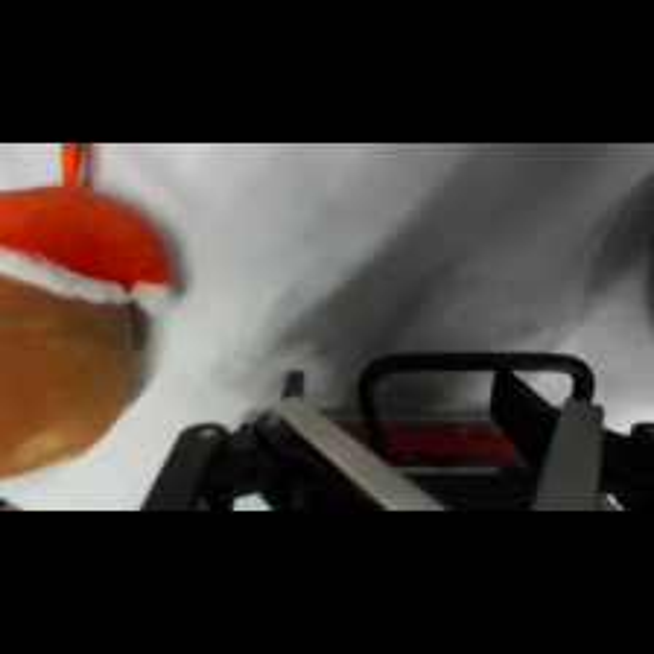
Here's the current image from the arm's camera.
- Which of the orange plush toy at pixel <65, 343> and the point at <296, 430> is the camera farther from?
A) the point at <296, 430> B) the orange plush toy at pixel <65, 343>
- B
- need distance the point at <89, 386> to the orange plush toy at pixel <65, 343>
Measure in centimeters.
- 2.1 cm.
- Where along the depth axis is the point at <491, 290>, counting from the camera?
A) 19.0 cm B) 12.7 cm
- A
